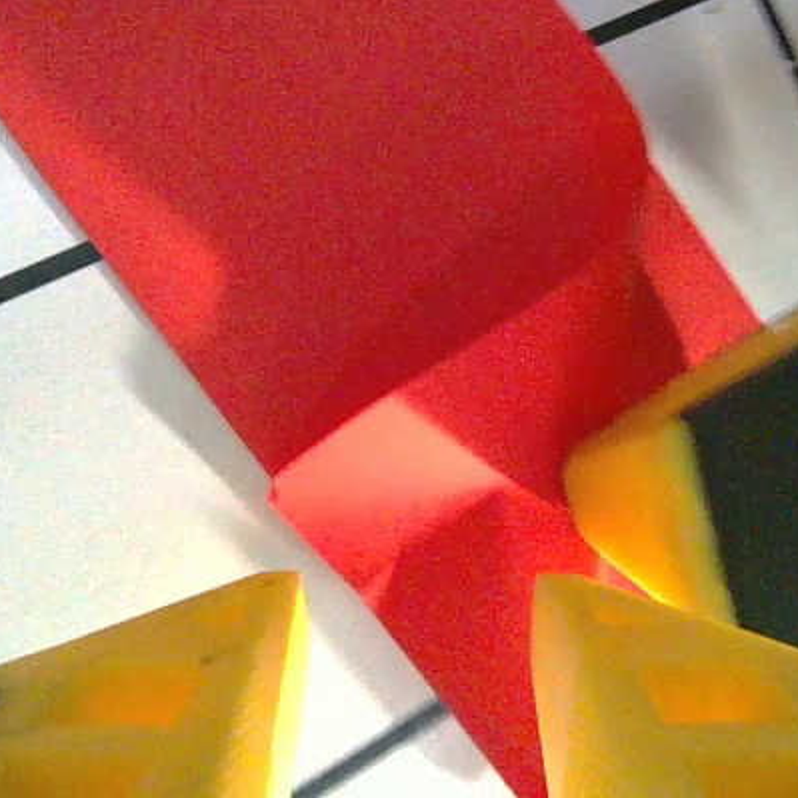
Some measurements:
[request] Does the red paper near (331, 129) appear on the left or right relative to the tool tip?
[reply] left
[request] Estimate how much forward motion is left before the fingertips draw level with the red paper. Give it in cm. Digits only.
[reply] 7.7
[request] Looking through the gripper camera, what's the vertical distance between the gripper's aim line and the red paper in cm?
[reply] 3.9 up
